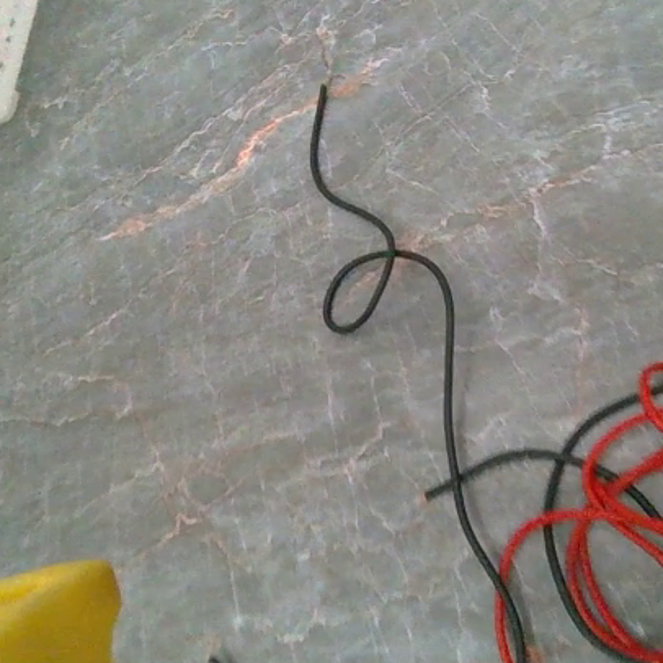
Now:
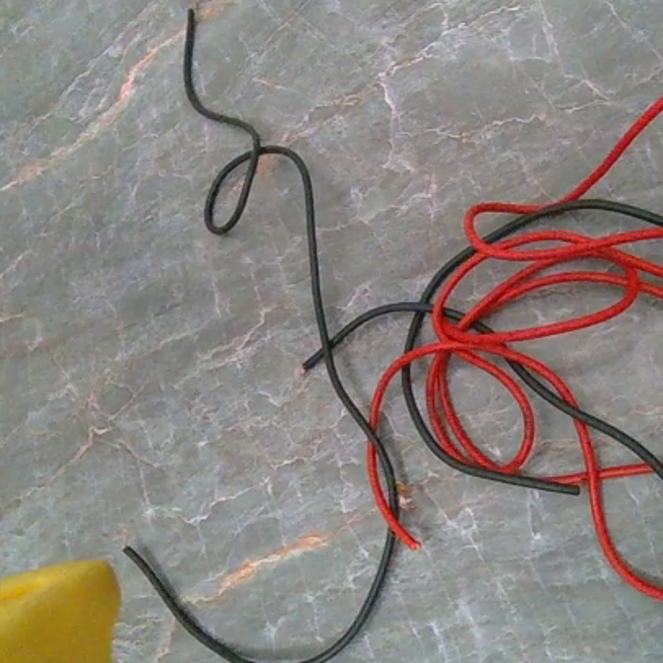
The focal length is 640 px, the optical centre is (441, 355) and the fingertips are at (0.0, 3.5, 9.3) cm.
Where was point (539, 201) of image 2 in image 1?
out of view
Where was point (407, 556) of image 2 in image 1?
out of view
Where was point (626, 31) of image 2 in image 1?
out of view
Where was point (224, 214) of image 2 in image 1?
[347, 312]
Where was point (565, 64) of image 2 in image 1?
out of view
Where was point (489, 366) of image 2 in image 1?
[644, 543]
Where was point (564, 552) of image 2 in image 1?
out of view
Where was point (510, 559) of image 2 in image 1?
out of view
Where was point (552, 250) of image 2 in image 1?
out of view
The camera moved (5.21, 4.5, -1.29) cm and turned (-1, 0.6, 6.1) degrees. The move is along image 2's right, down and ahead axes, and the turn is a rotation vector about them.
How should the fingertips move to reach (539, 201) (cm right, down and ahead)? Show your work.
Match in image 1: out of view, so can't triangulate
Depth ≈ 23.3 cm
Right of the camera = (x - centre x) × depth / focal length = (539 - 441) × 23.3 / 640 = 3.6 cm
Down from the camera = (y - centre y) × depth / focal length = (201 - 355) × 23.3 / 640 = -5.6 cm
Offset = (right, down, depth) - fingertips = (3.6, -5.6, 23.3) - (0.0, 3.5, 9.3) = (3.6, -9.1, 14.0) cm
Between the fingers? no
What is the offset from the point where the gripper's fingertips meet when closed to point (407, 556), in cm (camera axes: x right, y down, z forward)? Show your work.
Match in image 1: out of view, so can't triangulate
Depth ≈ 22.7 cm
Right of the camera = (x - centre x) × depth / focal length = (407 - 441) × 22.7 / 640 = -1.2 cm
Down from the camera = (y - centre y) × depth / focal length = (556 - 355) × 22.7 / 640 = 7.1 cm
Offset = (right, down, depth) - fingertips = (-1.2, 7.1, 22.7) - (0.0, 3.5, 9.3) = (-1.2, 3.6, 13.4) cm
Between the fingers? no
